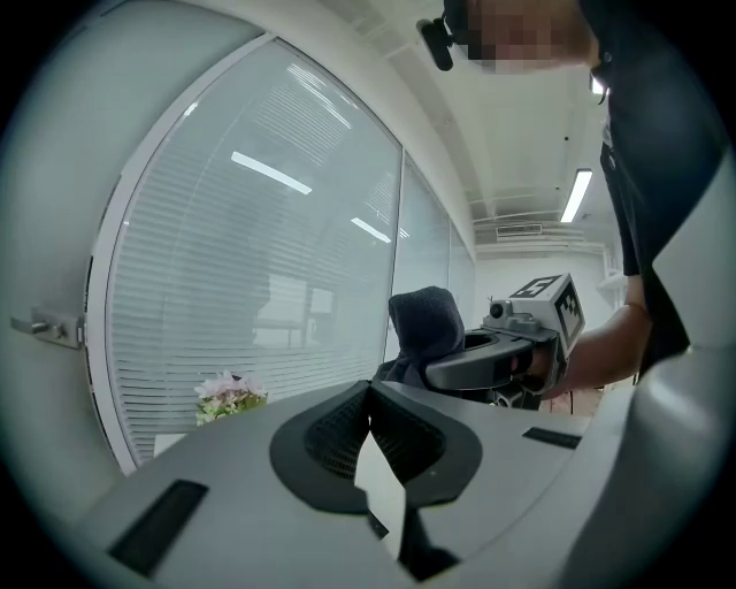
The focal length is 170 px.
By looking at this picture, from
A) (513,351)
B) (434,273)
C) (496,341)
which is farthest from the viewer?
(434,273)

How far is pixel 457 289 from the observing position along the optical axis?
201.0cm

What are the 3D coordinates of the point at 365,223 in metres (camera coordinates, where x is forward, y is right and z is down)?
(0.769, -0.013, -0.339)

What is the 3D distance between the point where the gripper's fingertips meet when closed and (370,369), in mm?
797

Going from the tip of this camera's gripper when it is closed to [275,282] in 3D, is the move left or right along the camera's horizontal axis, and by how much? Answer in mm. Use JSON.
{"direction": "left", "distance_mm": 292}

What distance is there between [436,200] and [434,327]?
174.5 cm

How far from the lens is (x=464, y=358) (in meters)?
0.119

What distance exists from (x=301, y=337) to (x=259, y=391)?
0.767 ft

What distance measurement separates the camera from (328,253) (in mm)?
633

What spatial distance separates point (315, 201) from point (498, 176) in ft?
8.895

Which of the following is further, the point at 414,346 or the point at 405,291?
the point at 405,291

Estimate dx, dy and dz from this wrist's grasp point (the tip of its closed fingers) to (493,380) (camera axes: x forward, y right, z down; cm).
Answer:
(0.5, 9.4, 1.4)

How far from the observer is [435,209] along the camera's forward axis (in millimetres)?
1432

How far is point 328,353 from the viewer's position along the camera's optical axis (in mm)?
652

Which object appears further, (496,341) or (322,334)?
(322,334)

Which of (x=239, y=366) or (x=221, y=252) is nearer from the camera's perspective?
(x=221, y=252)

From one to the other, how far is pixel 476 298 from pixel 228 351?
3.504m

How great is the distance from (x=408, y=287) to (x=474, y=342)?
0.905m

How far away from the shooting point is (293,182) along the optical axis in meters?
0.504

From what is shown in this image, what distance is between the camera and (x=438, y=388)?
119 mm

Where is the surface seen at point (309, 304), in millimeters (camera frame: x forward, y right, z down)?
(590, -202, 26)

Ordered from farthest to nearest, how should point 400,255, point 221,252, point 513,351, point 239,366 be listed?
point 400,255 > point 239,366 > point 221,252 > point 513,351

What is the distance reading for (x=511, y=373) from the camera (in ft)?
0.381

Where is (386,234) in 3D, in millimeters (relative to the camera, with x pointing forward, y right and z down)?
(887, 101, -333)

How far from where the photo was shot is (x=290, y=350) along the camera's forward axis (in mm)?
540

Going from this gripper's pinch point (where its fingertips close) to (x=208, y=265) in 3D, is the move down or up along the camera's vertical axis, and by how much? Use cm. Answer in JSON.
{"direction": "up", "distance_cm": 13.6}

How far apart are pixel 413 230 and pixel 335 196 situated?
638 mm
